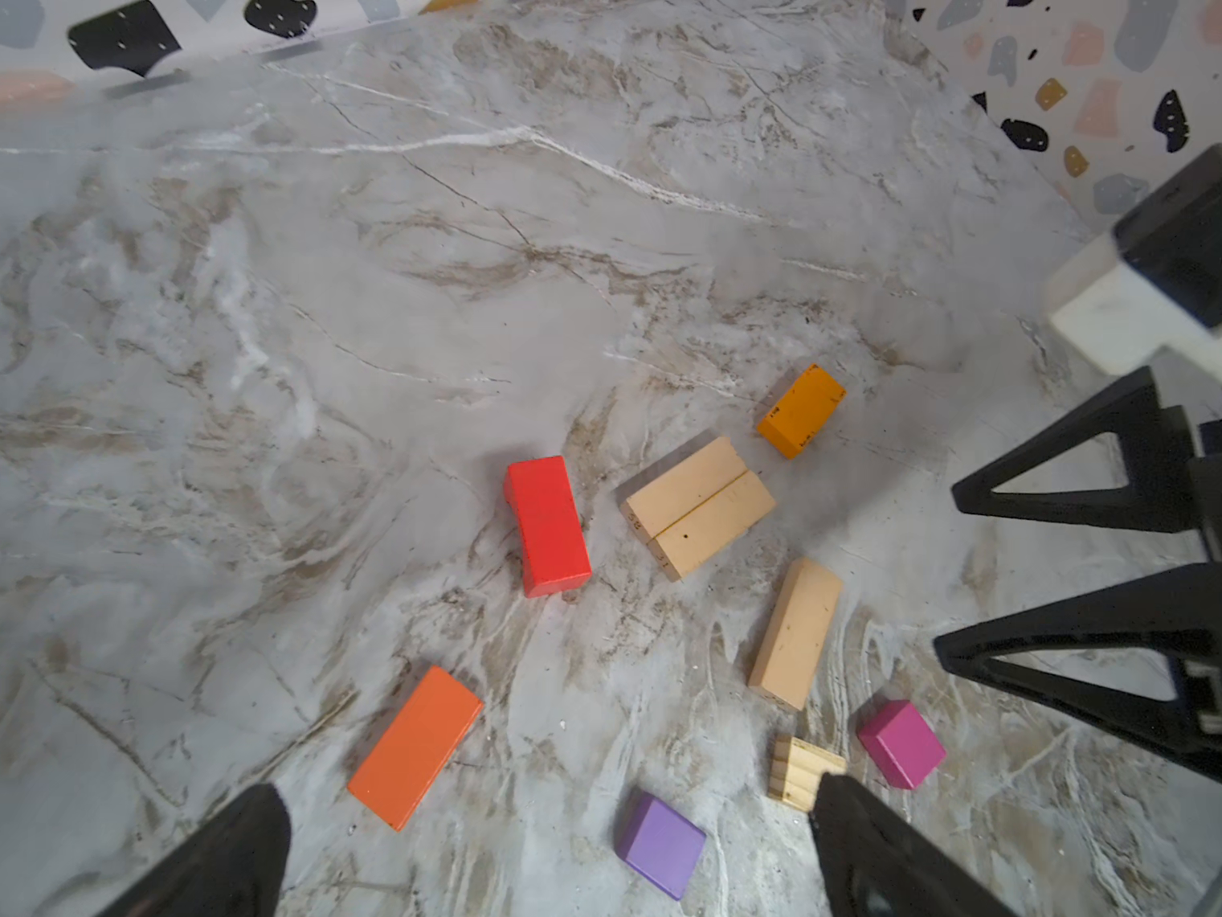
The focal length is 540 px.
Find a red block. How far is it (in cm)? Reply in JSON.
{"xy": [549, 527], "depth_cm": 26.8}
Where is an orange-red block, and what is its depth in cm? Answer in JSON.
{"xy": [415, 745], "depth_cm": 24.2}
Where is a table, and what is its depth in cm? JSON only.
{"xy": [210, 418], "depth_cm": 28.6}
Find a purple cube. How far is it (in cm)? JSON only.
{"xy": [660, 844], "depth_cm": 24.6}
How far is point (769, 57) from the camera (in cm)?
46.1
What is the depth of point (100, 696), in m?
0.241
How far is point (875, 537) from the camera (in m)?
0.334
